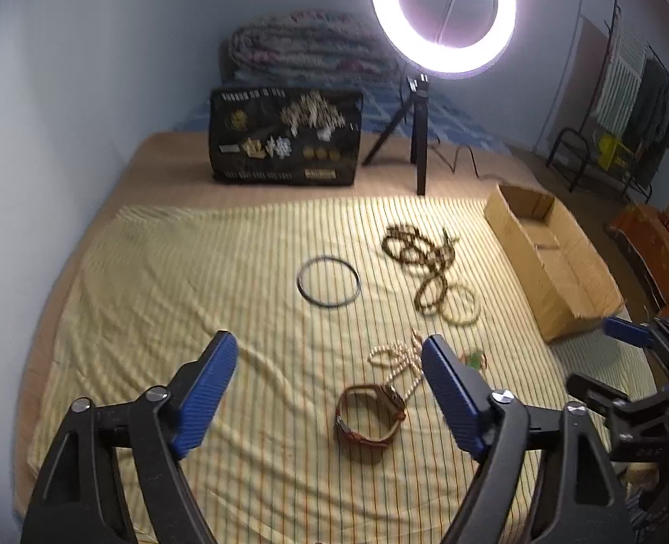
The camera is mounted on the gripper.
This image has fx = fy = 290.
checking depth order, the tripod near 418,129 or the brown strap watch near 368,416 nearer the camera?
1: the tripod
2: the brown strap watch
2: the brown strap watch
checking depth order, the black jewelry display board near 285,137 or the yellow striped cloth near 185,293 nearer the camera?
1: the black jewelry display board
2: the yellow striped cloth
2: the yellow striped cloth
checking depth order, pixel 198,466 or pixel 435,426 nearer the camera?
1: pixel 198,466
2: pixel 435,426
1: pixel 198,466
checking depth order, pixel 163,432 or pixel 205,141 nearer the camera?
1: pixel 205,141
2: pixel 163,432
2: pixel 163,432
